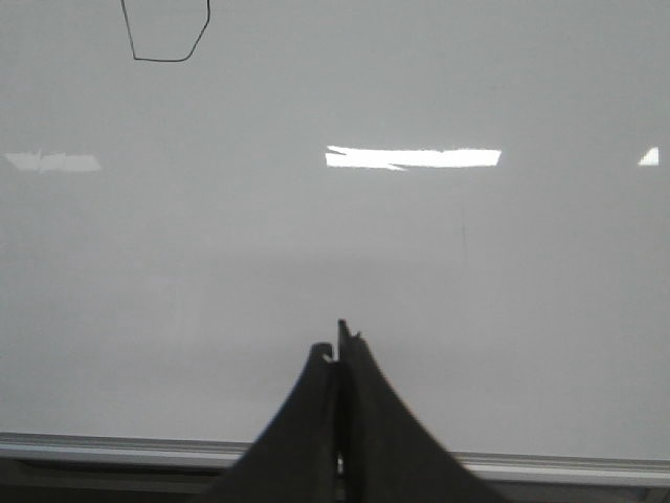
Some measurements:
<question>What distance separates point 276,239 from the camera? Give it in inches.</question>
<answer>approximately 14.1 in</answer>
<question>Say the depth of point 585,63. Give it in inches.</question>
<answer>approximately 13.0 in</answer>
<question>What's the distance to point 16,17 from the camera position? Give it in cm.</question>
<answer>approximately 35.9 cm</answer>
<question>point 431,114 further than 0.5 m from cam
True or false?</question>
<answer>false</answer>
